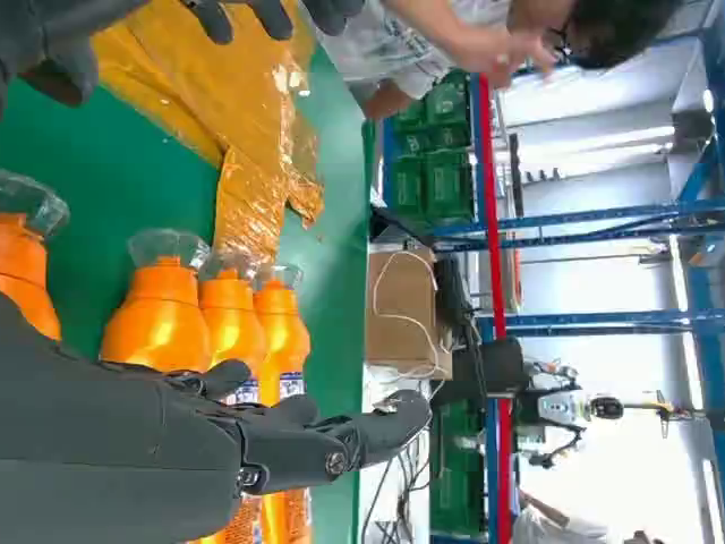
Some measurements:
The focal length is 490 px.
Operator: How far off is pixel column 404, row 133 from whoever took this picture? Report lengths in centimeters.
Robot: About 323.6 cm.
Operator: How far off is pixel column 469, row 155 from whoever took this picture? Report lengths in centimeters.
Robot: About 304.4 cm.
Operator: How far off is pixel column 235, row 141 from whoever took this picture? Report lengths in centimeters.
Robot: About 52.8 cm.
